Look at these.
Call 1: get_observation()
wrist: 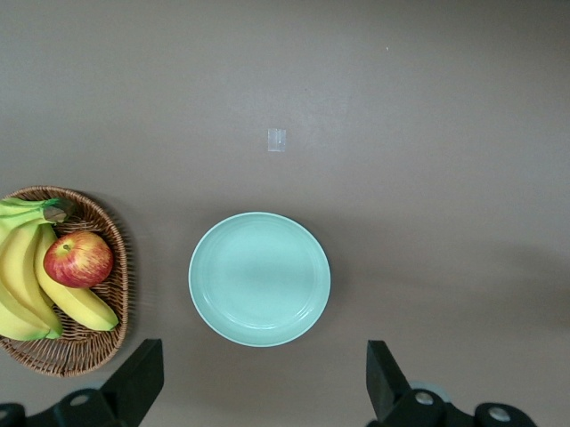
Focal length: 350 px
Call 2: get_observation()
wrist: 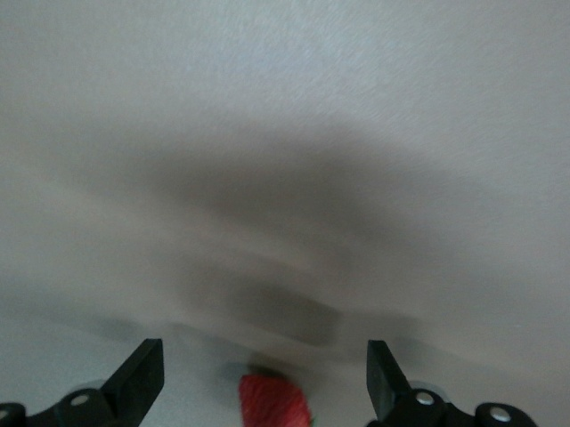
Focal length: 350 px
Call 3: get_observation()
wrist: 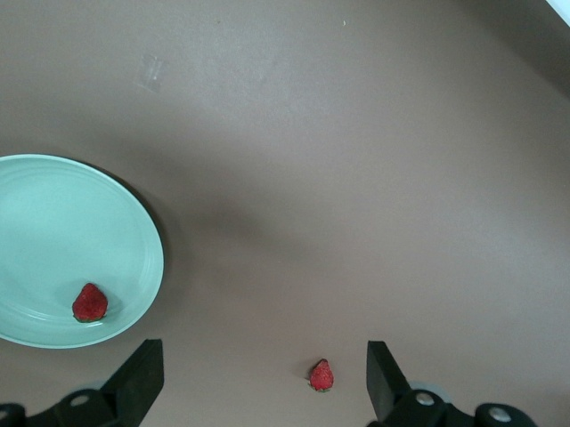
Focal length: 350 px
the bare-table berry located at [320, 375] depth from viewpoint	16.9 in
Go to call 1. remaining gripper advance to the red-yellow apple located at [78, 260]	10.5 in
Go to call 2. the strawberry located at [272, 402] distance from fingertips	0.9 in
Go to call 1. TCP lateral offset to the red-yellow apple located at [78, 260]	left by 10.0 in
